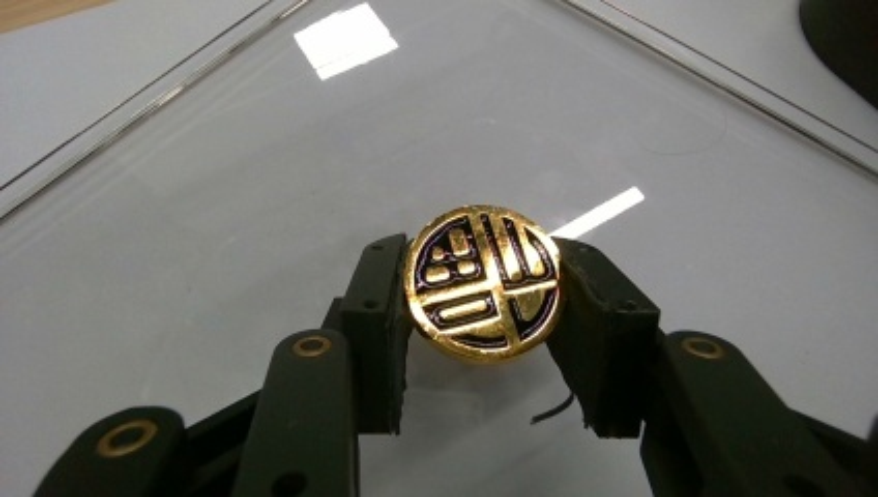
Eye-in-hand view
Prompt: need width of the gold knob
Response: 2.9 cm

